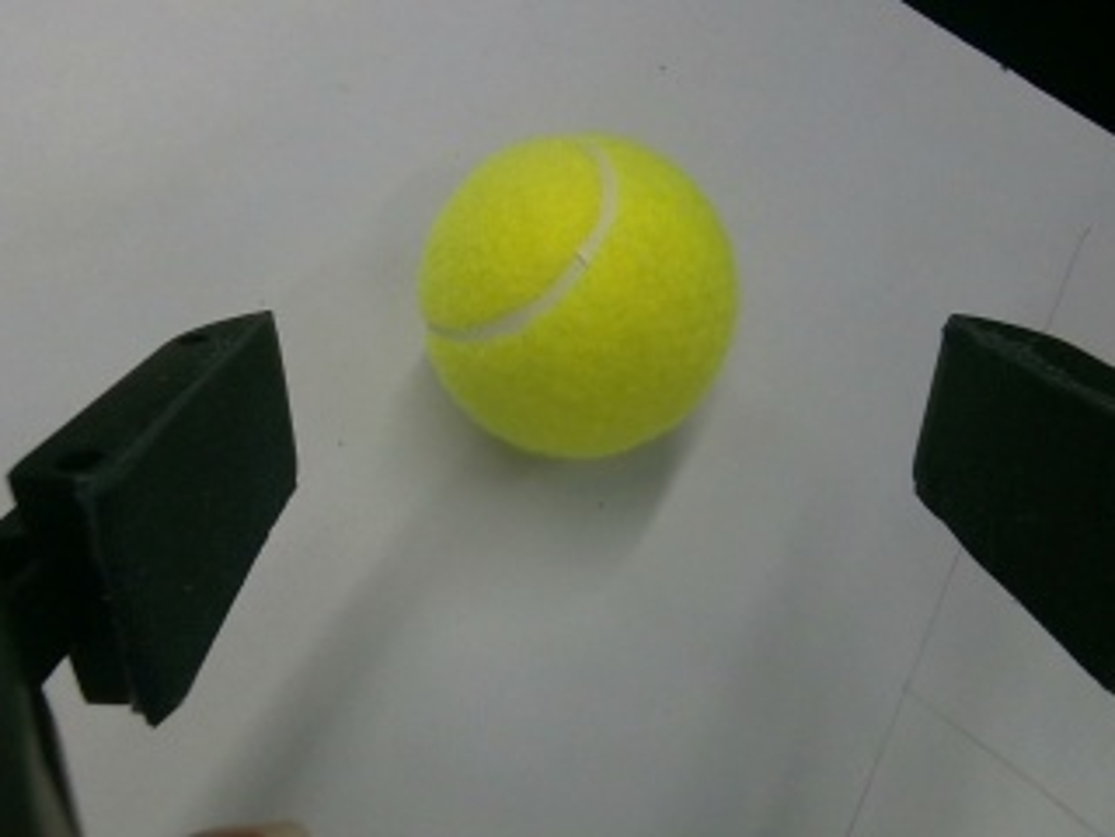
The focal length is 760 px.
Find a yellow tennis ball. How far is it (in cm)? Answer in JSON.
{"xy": [580, 294], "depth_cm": 13.1}
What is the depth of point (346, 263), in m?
0.190
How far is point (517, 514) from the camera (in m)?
0.171
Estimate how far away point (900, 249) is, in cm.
23.8
